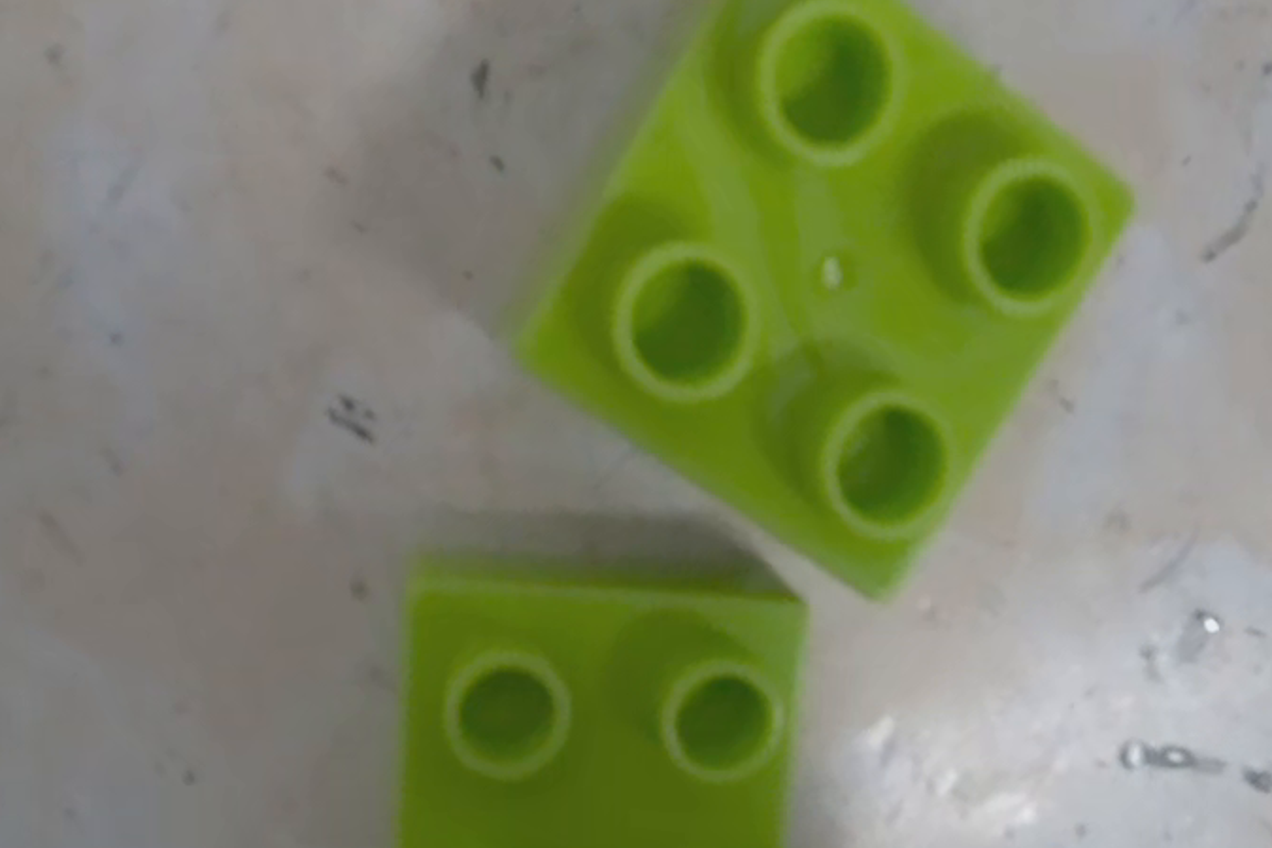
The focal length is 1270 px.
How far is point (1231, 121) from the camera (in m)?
0.10
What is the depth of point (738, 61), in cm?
7.6
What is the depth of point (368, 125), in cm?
9.2
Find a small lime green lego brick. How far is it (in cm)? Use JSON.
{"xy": [840, 238], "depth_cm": 8.1}
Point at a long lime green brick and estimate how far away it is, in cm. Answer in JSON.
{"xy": [601, 695], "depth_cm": 9.4}
